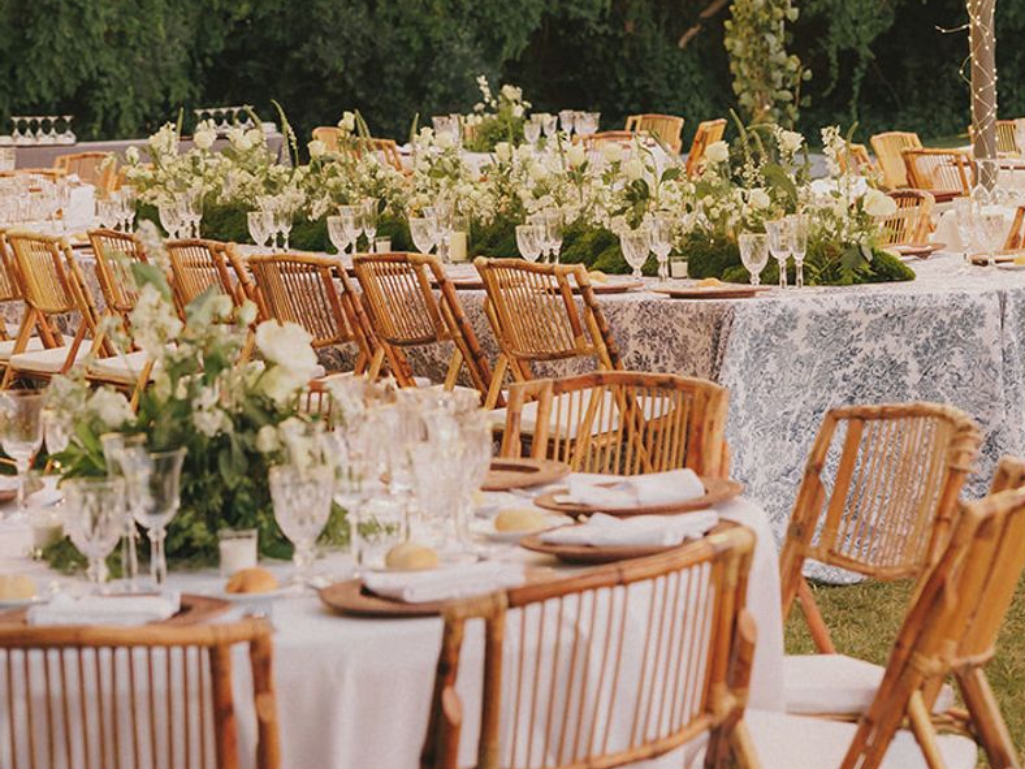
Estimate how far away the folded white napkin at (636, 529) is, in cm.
334.8
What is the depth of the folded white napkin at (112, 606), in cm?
305.1
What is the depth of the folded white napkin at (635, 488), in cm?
368.6
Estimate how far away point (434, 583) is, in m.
3.109
